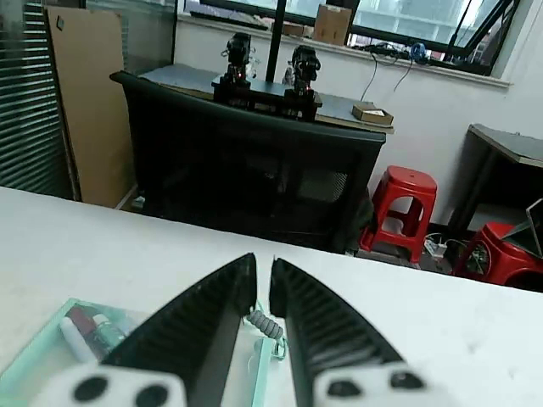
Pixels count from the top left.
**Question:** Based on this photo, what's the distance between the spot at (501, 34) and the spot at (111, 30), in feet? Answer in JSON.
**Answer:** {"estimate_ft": 5.3}

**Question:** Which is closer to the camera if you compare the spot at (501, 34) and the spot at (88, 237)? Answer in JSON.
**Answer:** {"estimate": "spot at (88, 237)"}

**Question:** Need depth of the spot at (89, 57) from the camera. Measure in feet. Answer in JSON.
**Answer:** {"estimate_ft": 3.6}

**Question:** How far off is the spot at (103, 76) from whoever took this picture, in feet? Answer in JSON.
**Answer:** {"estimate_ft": 3.9}

